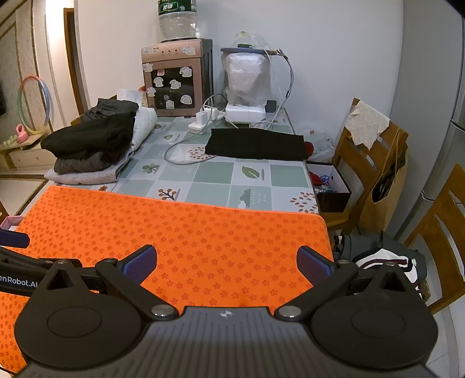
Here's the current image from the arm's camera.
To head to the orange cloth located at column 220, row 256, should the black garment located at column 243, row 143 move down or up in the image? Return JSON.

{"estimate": "down"}

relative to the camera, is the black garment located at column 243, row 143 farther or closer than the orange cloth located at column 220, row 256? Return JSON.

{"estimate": "farther"}

